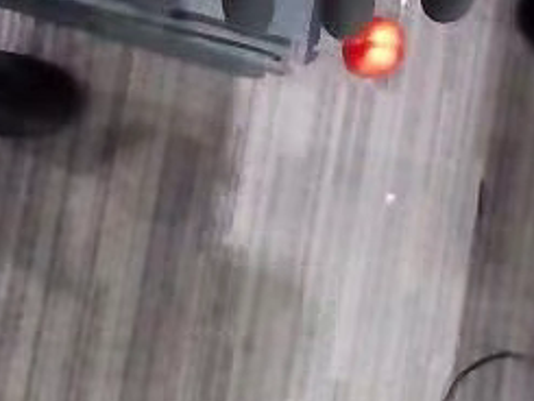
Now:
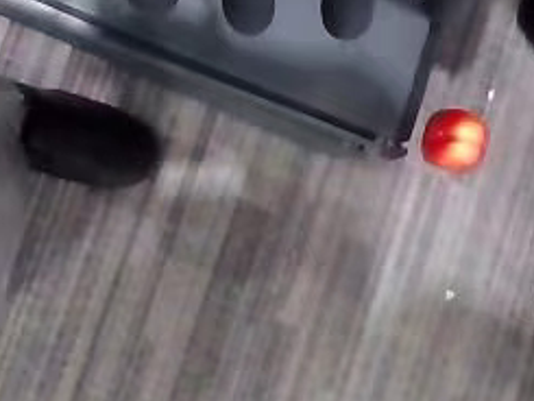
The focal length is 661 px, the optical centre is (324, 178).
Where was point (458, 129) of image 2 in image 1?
[375, 35]
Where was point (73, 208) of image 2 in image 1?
[1, 162]
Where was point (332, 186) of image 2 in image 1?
[259, 107]
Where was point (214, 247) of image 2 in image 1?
[151, 182]
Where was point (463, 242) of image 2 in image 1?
[396, 147]
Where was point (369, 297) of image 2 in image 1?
[312, 211]
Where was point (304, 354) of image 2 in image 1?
[257, 273]
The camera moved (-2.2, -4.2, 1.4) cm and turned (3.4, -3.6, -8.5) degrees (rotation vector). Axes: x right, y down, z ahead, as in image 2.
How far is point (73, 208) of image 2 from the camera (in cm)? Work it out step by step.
Same point in image 1: (1, 162)
Lens distortion: small
Corrected for the turn = (1, 162) rotated by (-3.4, 3.6, 8.5) degrees = (54, 158)
Disparity in y = 158 - 208 = -50 px
Pixels from centre = 158 - 178 = -20 px
Depth = (focal length × move down - pixels from centre × move ahead) / disparity = (661 × (-4.2) - (-20) × 1.4) / (-50) = (-2776.2 - (-28)) / (-50) = -2748.2 / (-50) = 55.0 cm
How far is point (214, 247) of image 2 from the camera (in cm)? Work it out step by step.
Same point in image 1: (151, 182)
Lens distortion: small
Corrected for the turn = (151, 182) rotated by (-3.4, 3.6, 8.5) degrees = (193, 199)
Disparity in y = 199 - 247 = -48 px
Pixels from centre = 199 - 178 = 21 px
Depth = (focal length × move down - pixels from centre × move ahead) / disparity = (661 × (-4.2) - 21 × 1.4) / (-48) = (-2776.2 - 29.4) / (-48) = -2805.6 / (-48) = 58.4 cm
